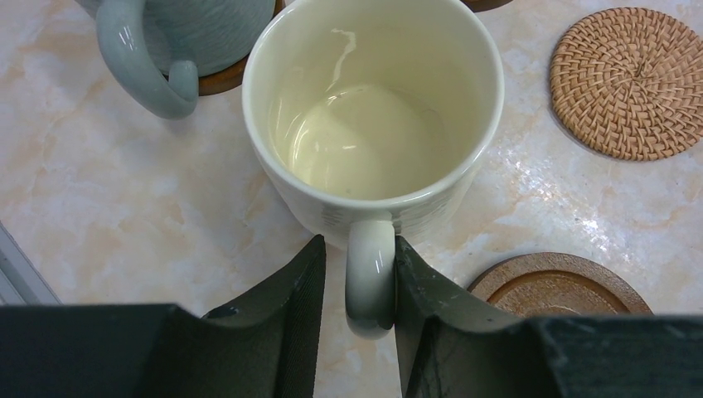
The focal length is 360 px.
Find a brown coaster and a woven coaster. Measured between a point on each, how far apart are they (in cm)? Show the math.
Brown coaster: pixel (543, 283), depth ≈ 18.9 cm
Woven coaster: pixel (626, 74), depth ≈ 21.4 cm
Gap in the image plane ≈ 13.6 cm
Depth gap = 21.4 − 18.9 = 2.5 cm
Distance = √(gap in the image plane² + depth gap²) = √(13.6² + 2.5²) = 13.8 cm
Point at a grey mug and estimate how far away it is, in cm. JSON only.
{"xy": [181, 39], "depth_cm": 18.4}
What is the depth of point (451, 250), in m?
0.20
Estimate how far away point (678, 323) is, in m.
0.03
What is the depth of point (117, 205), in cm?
21.7
